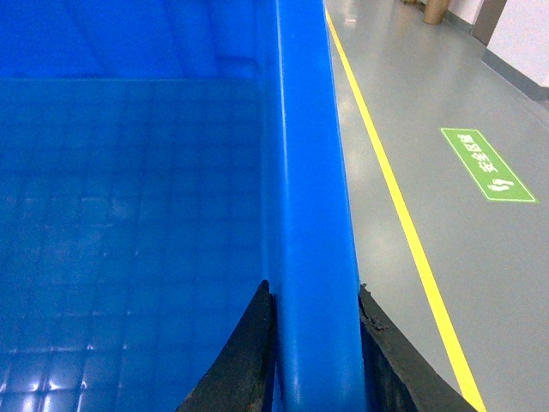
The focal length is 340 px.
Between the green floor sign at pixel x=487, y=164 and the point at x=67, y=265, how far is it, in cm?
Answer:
About 215.2 centimetres.
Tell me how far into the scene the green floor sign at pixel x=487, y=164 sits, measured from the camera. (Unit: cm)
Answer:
About 191.7 centimetres.
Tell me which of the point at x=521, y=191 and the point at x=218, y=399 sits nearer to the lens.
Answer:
The point at x=218, y=399.
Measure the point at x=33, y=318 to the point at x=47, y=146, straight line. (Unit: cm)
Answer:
About 12.5 centimetres.
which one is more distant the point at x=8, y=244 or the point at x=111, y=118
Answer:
The point at x=111, y=118.
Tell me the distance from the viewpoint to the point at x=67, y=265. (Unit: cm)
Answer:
About 22.6 centimetres.
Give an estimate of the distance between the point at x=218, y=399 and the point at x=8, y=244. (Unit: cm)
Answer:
About 24.2 centimetres.
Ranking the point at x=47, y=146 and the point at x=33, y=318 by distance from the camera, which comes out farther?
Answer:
The point at x=47, y=146.
